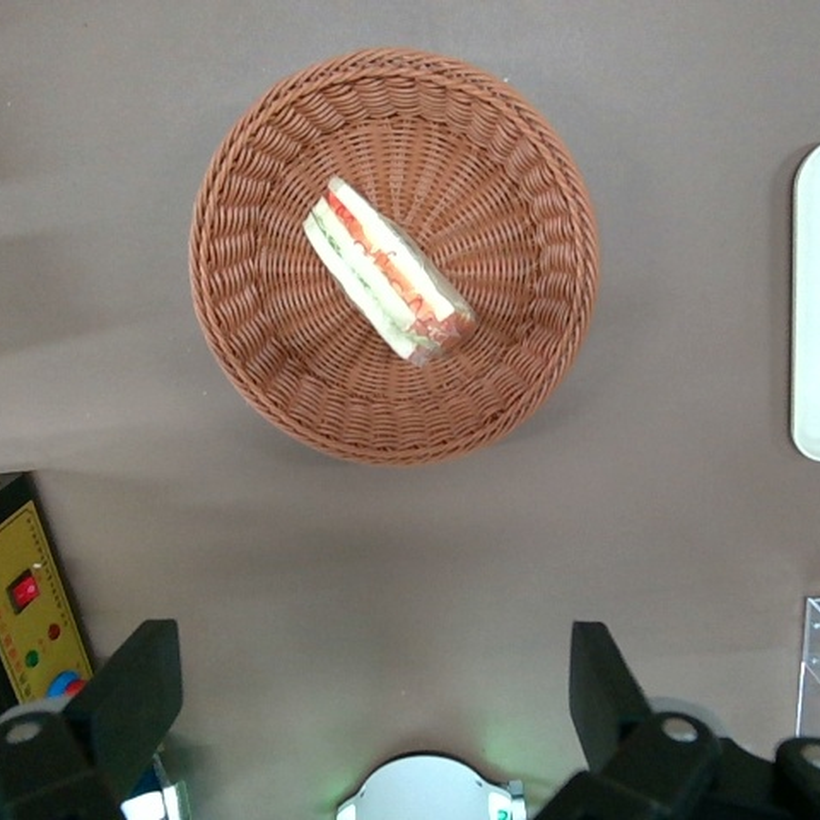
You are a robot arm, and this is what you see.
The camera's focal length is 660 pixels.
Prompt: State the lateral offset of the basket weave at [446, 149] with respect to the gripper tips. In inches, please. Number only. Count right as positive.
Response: 1.0

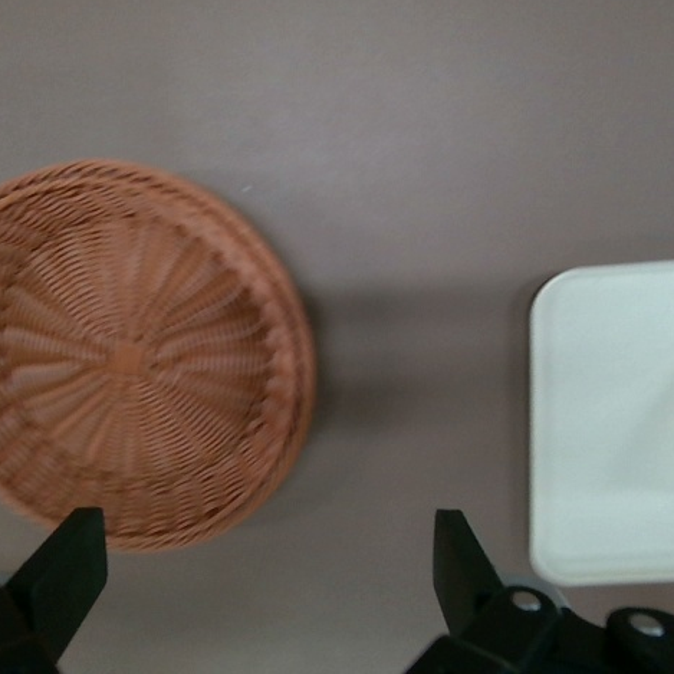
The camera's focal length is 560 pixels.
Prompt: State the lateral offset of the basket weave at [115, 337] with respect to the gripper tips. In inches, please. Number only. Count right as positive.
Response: -5.7

